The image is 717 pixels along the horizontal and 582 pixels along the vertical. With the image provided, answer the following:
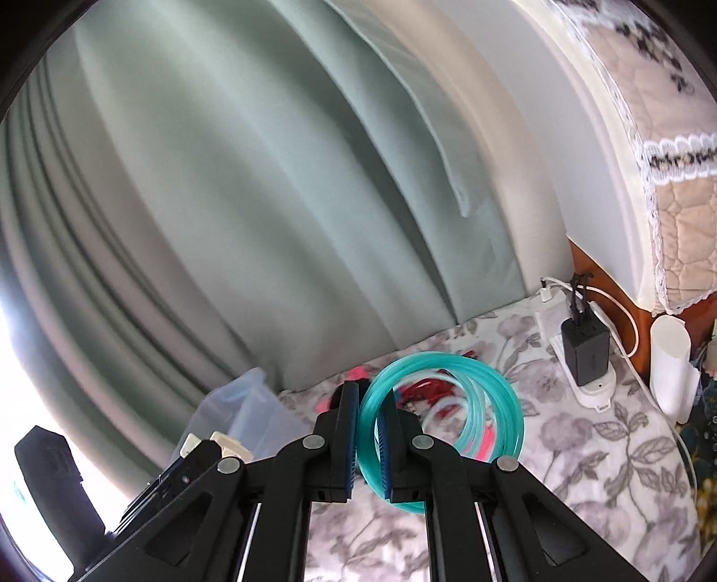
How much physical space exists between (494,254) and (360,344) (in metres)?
0.274

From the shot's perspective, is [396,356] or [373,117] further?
[396,356]

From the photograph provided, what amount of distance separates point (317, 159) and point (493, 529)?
0.338m

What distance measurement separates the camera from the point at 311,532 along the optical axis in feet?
0.942

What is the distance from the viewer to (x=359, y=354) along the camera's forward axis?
504 mm

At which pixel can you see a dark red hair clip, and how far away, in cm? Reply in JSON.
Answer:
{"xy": [430, 390], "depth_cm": 35.8}

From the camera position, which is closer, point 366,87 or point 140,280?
point 366,87

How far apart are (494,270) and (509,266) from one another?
2.9 cm

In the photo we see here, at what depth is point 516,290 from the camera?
1.313 ft

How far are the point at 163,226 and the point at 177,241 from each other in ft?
0.122

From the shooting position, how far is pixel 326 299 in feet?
1.435

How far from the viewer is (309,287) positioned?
1.391 ft

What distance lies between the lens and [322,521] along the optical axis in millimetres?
296

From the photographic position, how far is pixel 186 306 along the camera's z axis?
1.495 ft

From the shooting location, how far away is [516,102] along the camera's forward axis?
21.0 centimetres

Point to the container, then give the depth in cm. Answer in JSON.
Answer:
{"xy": [242, 412], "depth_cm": 31.6}

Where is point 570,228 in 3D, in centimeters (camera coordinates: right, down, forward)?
(26.8, -11.2, 26.8)

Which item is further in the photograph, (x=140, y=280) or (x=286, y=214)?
(x=140, y=280)

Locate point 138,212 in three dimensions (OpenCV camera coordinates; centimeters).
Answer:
(-40.4, -18.4, 34.8)
